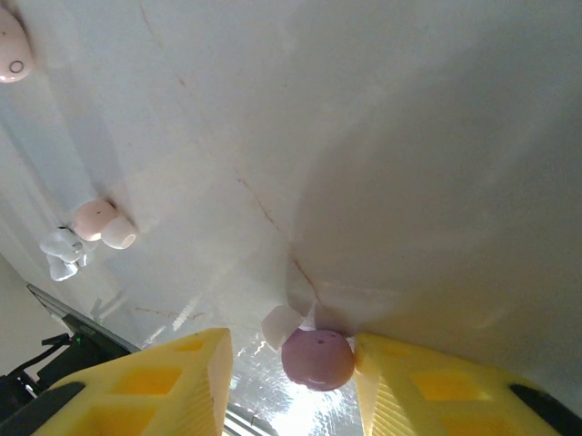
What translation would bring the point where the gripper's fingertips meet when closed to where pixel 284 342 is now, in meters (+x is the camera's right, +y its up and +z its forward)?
(-0.003, 0.001, -0.001)

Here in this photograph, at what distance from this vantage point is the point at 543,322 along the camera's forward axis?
0.056m

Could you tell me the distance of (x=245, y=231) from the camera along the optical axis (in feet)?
0.305

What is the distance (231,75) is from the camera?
0.214 feet

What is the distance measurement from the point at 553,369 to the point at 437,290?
0.073ft

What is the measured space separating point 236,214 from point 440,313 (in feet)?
0.170

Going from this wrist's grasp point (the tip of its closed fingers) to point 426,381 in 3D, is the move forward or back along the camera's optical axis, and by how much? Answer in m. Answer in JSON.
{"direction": "back", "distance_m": 0.024}

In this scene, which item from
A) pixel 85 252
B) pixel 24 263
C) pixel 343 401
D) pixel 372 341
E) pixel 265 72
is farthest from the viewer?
pixel 24 263

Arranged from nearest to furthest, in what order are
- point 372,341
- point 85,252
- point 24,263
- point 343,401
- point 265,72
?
point 265,72 < point 372,341 < point 343,401 < point 85,252 < point 24,263

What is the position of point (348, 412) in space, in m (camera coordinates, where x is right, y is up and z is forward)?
(0.021, -0.067, 0.120)

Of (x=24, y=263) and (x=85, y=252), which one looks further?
(x=24, y=263)

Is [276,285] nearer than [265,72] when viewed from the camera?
No

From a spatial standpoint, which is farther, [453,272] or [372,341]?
[372,341]

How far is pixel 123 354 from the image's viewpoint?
0.370 meters

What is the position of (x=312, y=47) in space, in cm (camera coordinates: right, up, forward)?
(0.4, 2.5, 5.3)

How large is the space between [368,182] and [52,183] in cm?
17.3

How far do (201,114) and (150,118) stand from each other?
0.81 inches

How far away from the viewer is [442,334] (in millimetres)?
72

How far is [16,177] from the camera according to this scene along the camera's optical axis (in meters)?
0.211

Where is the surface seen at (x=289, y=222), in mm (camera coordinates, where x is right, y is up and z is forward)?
(0, -1, 80)

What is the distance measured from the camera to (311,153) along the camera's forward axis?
2.54 inches

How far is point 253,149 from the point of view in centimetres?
7.3

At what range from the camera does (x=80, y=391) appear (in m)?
0.061

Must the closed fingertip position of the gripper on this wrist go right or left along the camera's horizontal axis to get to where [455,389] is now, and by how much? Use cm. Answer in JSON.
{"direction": "right", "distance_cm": 3.1}

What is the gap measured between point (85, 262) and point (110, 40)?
19.2 cm

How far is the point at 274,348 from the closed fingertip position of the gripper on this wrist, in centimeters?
0.5
